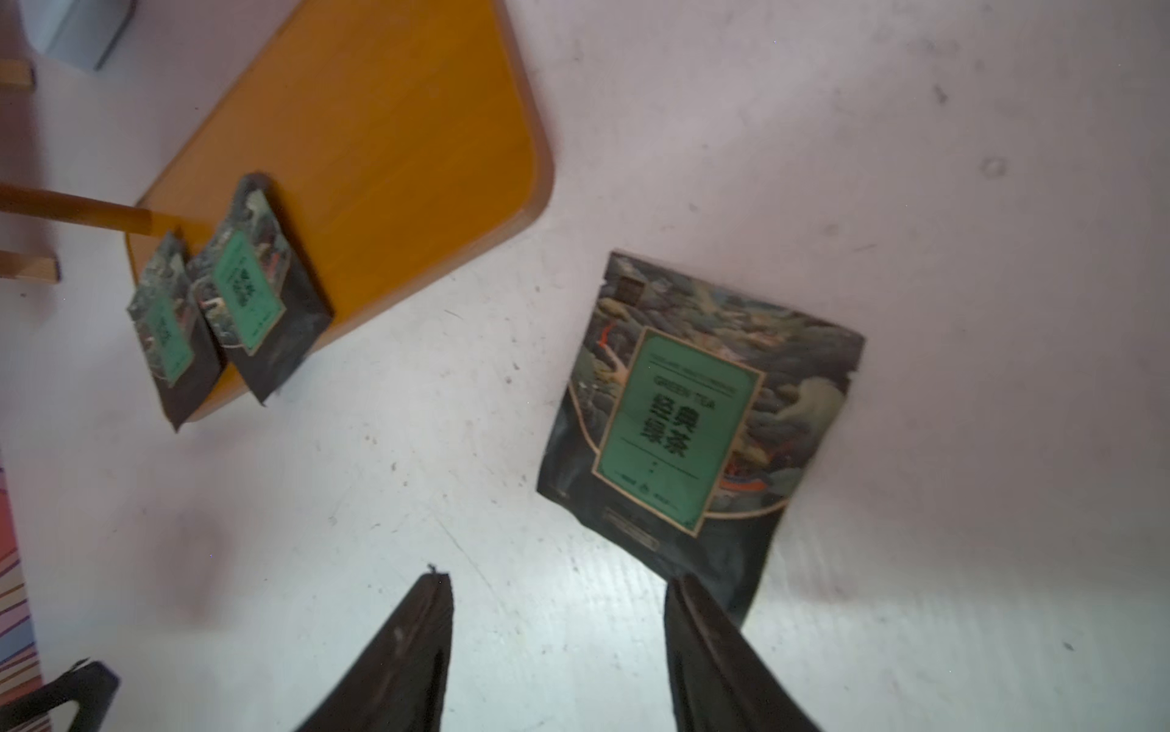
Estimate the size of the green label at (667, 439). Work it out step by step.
Real size ~ 5.0 cm
Opposite edges: (642, 503), (704, 351)
Size in pixels = sqrt((704 - 642)**2 + (503 - 351)**2) = 164 px
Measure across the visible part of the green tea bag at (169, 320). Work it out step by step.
Real size ~ 9.2 cm
Opposite edges: (149, 259), (198, 407)
Size in pixels = sqrt((198 - 149)**2 + (407 - 259)**2) = 156 px
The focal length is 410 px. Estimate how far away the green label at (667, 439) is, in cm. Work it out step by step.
Distance = focal length * real size / size in pixels = 410 * 5.0 / 164 = 12.5 cm
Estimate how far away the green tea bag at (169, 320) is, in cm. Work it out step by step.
Distance = focal length * real size / size in pixels = 410 * 9.2 / 156 = 24.2 cm
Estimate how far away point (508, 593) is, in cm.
16.7
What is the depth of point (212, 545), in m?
0.264
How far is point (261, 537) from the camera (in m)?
0.239
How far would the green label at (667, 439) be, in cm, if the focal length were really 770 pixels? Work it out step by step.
Distance = focal length * real size / size in pixels = 770 * 5.0 / 164 = 23.5 cm
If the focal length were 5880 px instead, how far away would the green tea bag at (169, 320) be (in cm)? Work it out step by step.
Distance = focal length * real size / size in pixels = 5880 * 9.2 / 156 = 346.8 cm
